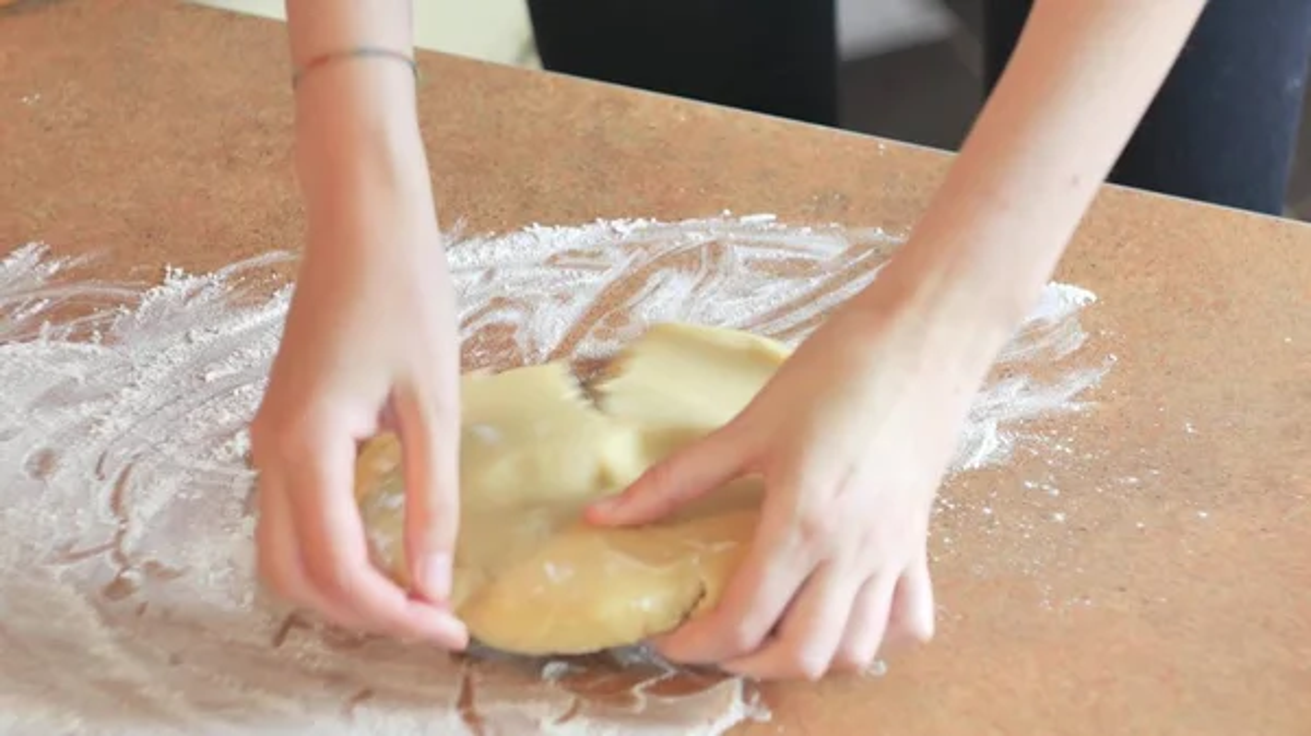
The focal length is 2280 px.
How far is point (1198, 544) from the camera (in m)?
1.044
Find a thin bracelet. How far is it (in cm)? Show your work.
Position in the image: (352, 55)
Edge pixels: (291, 75), (409, 55)
Apparent size = √((409 - 291)² + (75 - 55)²) = 120 px
Physical size ≈ 5.7 cm
Depth = focal length × physical size / apparent size = 2280 × 5.7 / 120 = 108.3 cm
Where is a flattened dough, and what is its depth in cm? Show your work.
Position in the image: (571, 468)
Edge pixels: (400, 582), (785, 354)
Apparent size = √((785 - 400)² + (582 - 354)²) = 447 px
Physical size ≈ 20.2 cm
Depth = focal length × physical size / apparent size = 2280 × 20.2 / 447 = 103.0 cm
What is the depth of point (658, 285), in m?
1.221
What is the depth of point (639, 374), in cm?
111.1
